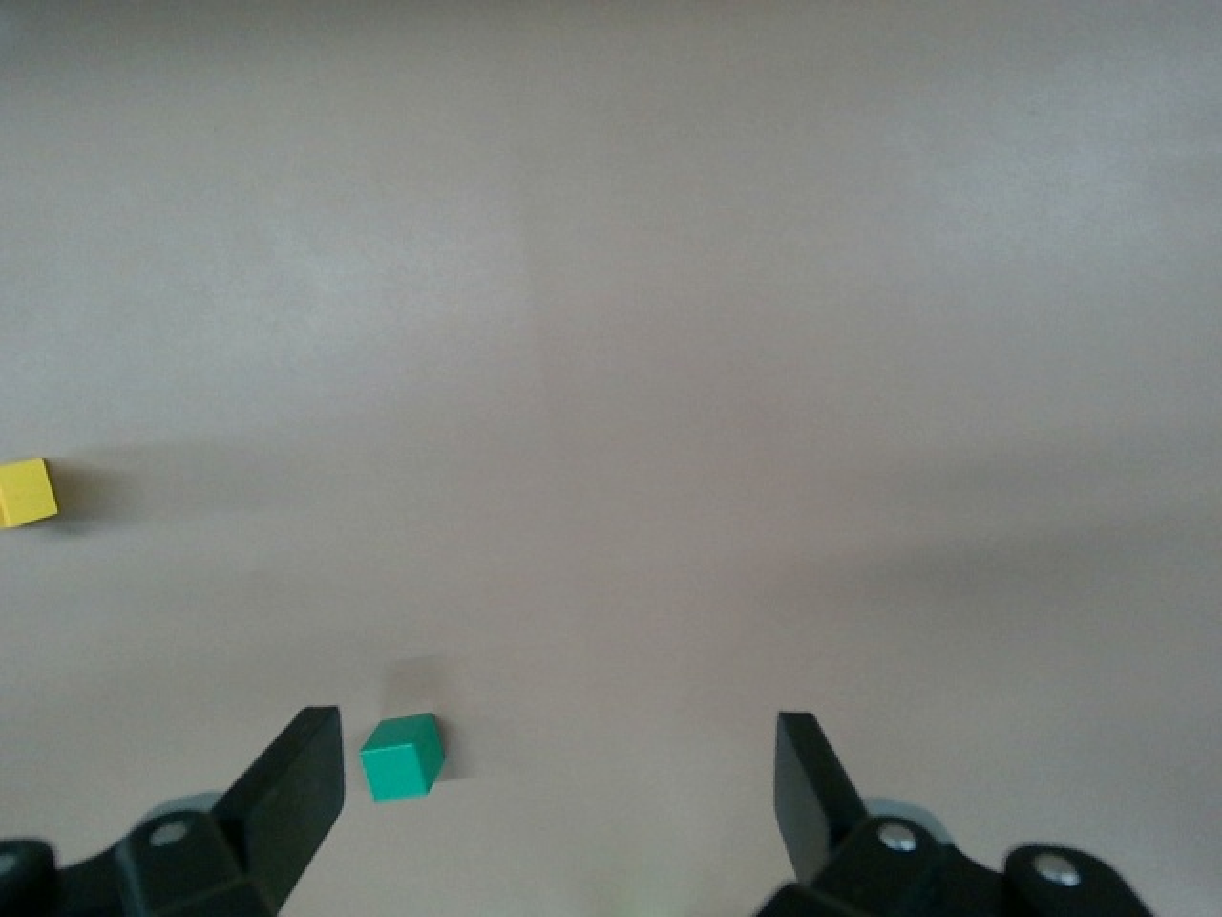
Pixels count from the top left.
open gripper how much for the blue block at <401, 755>?
[1] 28.8 centimeters
[2] 6.6 centimeters
[3] 13.8 centimeters
2
What's the depth to the blue block at <401, 755>?
[1] 121.4 centimeters
[2] 245.8 centimeters
[3] 60.0 centimeters
[4] 29.6 centimeters
3
